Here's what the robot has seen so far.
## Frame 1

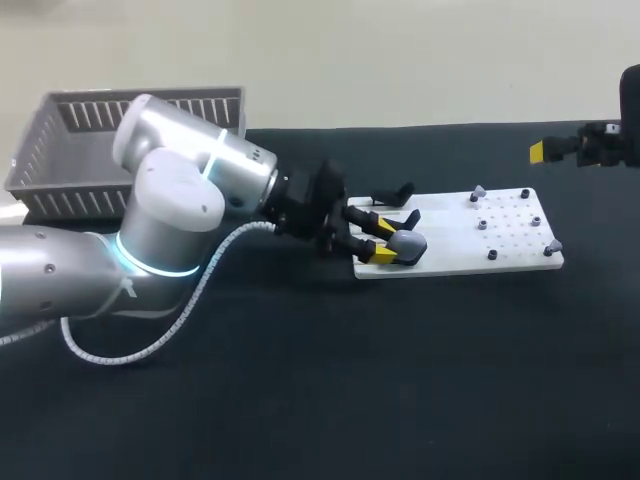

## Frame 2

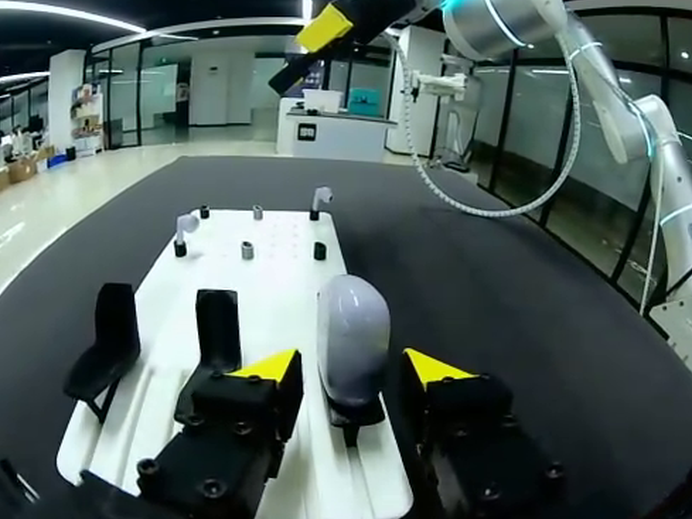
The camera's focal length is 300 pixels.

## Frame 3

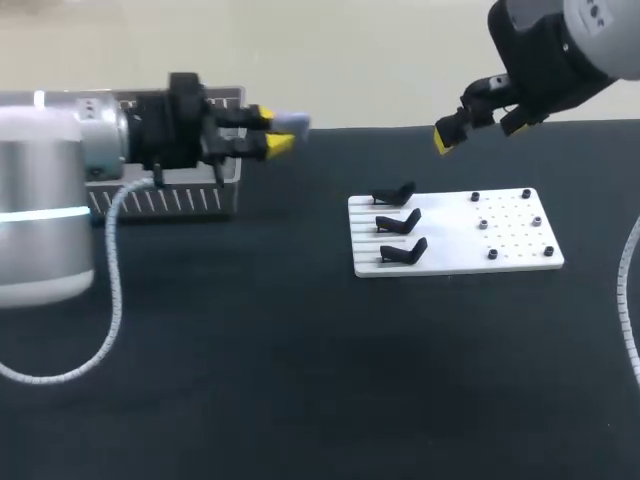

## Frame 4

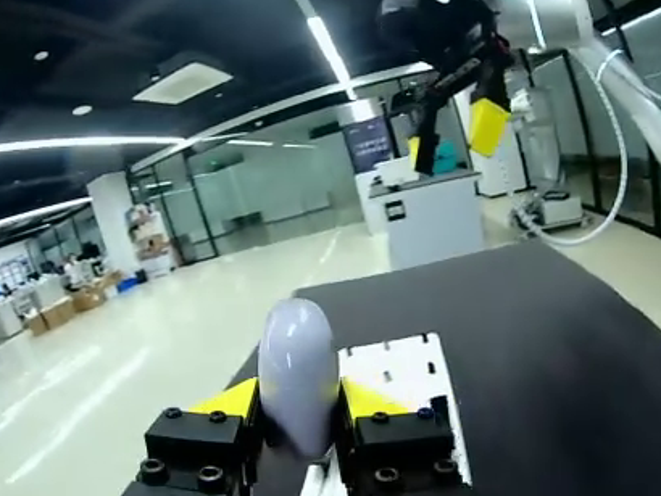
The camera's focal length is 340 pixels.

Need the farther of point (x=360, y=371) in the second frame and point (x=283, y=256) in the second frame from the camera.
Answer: It's point (x=283, y=256) in the second frame.
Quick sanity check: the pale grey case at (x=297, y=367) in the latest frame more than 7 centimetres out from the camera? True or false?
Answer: True
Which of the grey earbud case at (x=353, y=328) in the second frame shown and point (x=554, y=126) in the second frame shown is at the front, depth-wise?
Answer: Going with the grey earbud case at (x=353, y=328) in the second frame shown.
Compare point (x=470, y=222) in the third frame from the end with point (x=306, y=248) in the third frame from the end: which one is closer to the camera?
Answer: Going with point (x=306, y=248) in the third frame from the end.
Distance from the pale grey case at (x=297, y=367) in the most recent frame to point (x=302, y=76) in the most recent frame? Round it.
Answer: It comes to 489 centimetres.
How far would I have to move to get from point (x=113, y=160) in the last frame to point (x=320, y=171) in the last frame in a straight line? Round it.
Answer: Looks like 358 centimetres.
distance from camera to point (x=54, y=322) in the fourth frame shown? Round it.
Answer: 398 centimetres, roughly.
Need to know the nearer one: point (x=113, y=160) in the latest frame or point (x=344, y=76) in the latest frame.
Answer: Point (x=344, y=76) in the latest frame is nearer.
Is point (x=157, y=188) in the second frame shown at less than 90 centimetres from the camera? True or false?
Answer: True
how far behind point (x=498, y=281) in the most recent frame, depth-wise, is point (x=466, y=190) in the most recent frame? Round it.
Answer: Estimated 179 centimetres.
